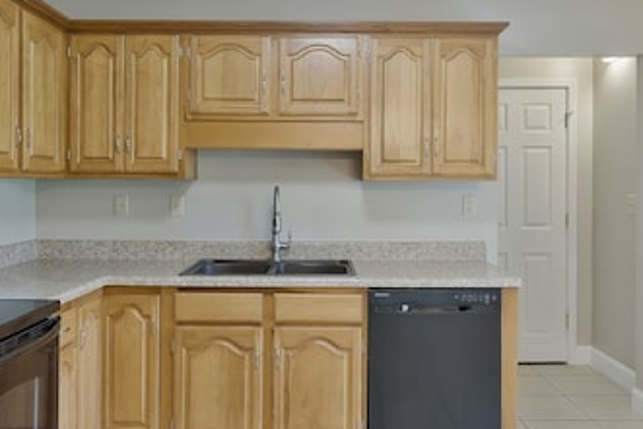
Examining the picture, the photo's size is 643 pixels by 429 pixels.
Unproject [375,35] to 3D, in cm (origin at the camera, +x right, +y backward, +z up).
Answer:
(27, -322, 90)

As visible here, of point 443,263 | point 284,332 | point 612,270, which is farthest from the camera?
point 612,270

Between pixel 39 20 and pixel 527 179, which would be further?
pixel 527 179

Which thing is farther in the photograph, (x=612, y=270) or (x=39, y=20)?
(x=612, y=270)

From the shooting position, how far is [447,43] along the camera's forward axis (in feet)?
10.6

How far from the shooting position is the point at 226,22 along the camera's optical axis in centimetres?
318

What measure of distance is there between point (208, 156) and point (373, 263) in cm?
109

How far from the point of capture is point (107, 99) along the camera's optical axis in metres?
3.22

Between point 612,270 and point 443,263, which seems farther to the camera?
point 612,270

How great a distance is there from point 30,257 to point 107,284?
853 mm

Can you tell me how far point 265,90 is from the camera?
10.6 feet

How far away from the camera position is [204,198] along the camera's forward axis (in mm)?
3564

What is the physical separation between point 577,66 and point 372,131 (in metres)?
2.23

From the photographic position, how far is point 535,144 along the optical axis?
15.3 ft

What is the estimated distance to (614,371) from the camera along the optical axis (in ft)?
14.1

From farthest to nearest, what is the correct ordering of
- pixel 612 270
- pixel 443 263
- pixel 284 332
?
1. pixel 612 270
2. pixel 443 263
3. pixel 284 332

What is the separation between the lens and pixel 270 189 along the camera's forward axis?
3.57 meters

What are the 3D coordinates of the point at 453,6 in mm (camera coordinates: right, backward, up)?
(722, -3516, 1140)

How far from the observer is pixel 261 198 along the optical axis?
140 inches

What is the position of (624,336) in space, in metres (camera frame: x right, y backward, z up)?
(1.97, -4.19, -0.80)

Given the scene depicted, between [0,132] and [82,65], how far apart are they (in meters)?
0.75

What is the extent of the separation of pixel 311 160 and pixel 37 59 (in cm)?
146

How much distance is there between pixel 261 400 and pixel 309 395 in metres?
0.23
